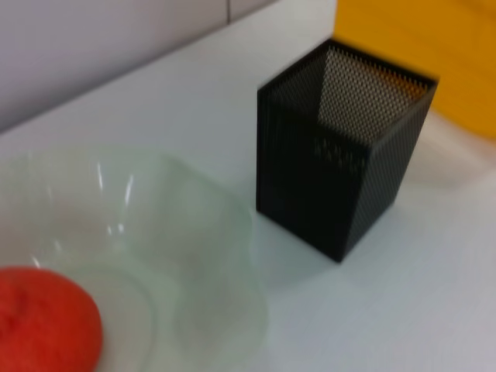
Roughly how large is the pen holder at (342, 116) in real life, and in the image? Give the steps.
Physical size ≈ 12.1 cm
Edge pixels: (291, 231), (363, 53)
Size in pixels = √((363 − 291)² + (231 − 53)²) = 192 px
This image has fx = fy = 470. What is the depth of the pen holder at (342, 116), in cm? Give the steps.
Distance from the camera = focal length × physical size / size in pixels = 470 × 12.1 / 192 = 29.6 cm
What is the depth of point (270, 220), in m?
0.332
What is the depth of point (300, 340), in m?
0.275
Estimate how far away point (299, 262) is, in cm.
31.0
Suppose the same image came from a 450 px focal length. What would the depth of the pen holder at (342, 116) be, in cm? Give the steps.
Distance from the camera = focal length × physical size / size in pixels = 450 × 12.1 / 192 = 28.4 cm
